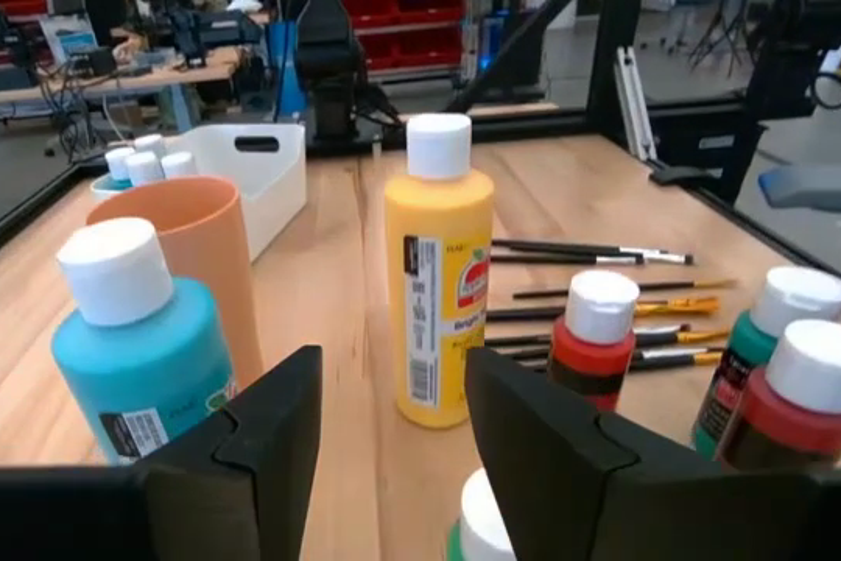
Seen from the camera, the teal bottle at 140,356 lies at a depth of 14.0 centimetres.
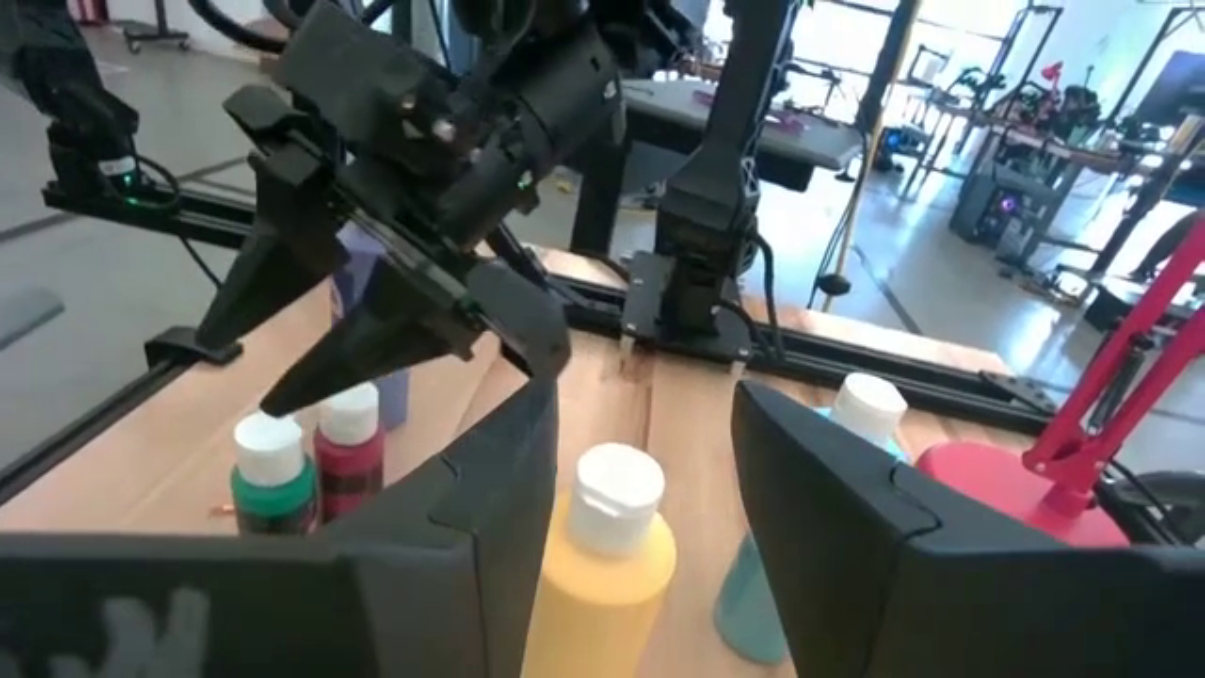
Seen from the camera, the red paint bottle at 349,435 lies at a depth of 28.9 centimetres.
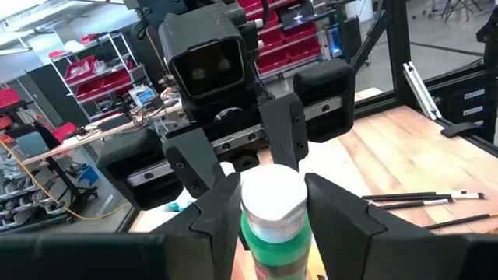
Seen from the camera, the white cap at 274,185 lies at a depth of 10.3 centimetres.
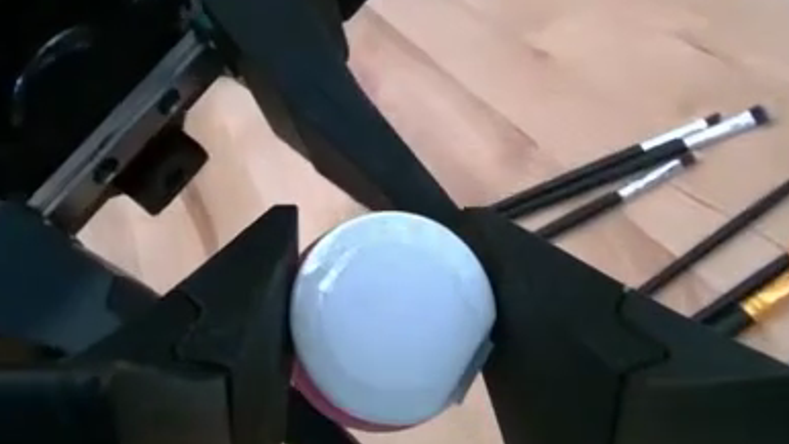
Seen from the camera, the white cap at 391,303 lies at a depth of 8.5 centimetres.
